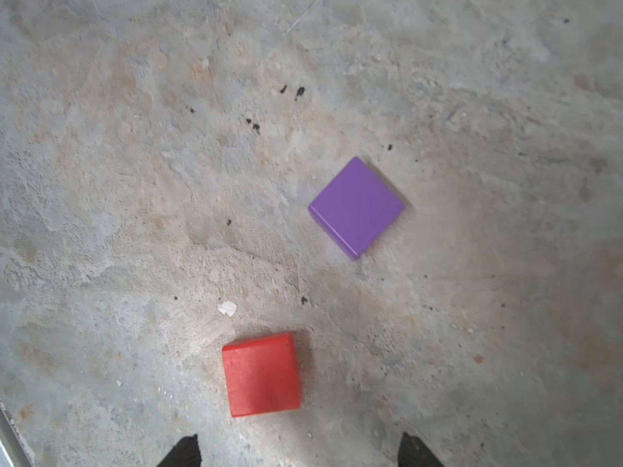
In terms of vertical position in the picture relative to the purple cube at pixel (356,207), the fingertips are further down.
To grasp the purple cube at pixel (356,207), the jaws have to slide right.
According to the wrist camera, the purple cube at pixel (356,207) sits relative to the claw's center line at 5.4 centimetres up.
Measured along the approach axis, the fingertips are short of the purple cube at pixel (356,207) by 7.0 centimetres.
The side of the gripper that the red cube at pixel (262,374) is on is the left.
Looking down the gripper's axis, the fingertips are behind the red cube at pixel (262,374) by 4.0 centimetres.
